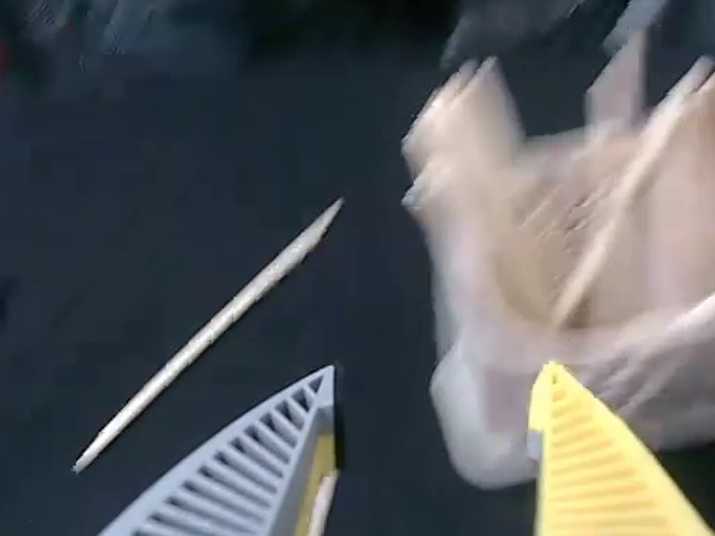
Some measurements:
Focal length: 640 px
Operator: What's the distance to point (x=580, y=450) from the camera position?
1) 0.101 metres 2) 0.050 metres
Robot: 1
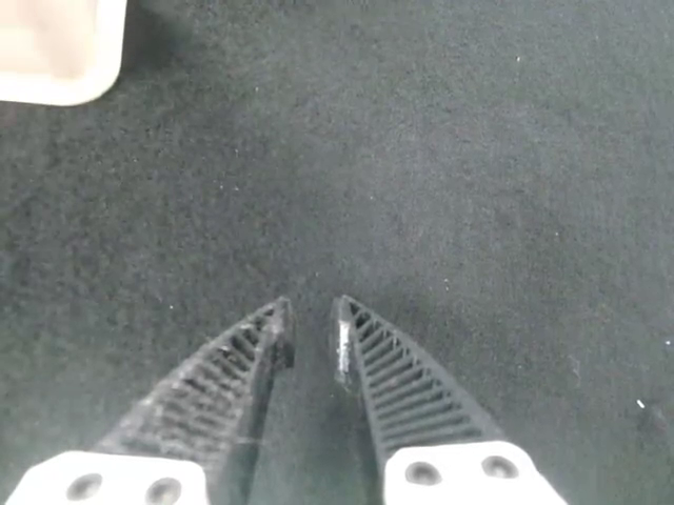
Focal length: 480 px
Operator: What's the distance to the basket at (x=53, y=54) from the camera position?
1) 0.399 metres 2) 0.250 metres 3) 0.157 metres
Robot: 3
